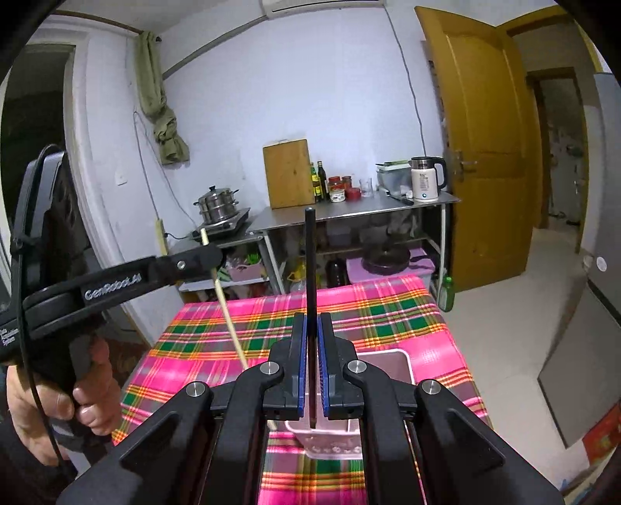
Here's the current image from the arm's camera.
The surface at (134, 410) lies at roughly 0.354 m from the camera.
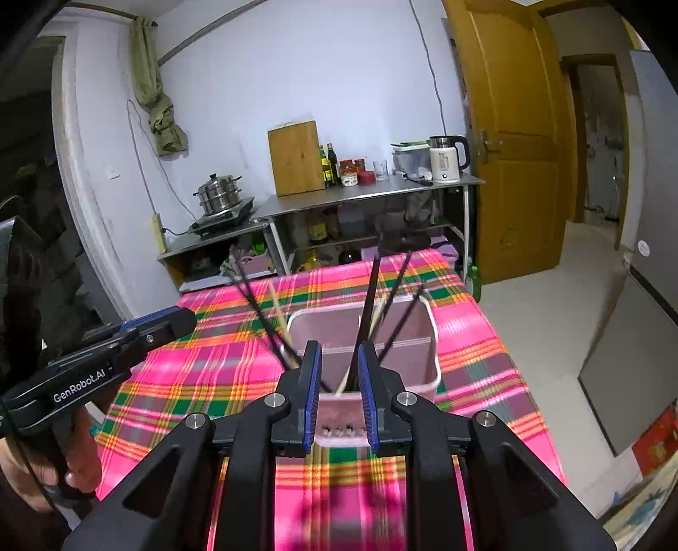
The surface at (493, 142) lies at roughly 1.066 m from the camera.
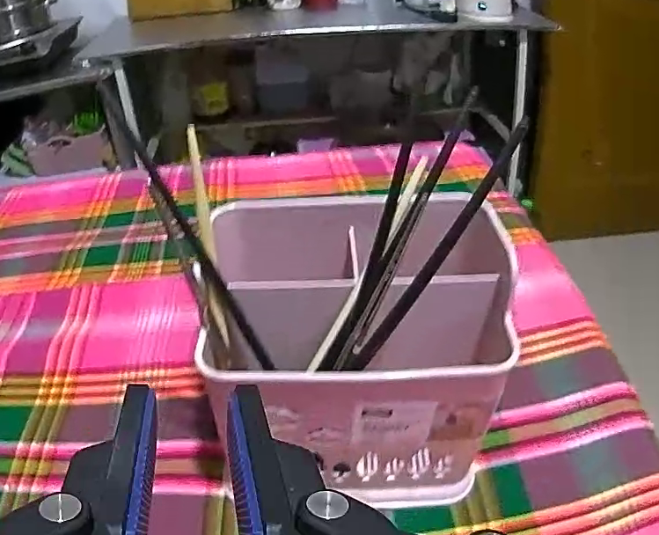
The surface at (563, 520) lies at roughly 0.274 m from the camera.
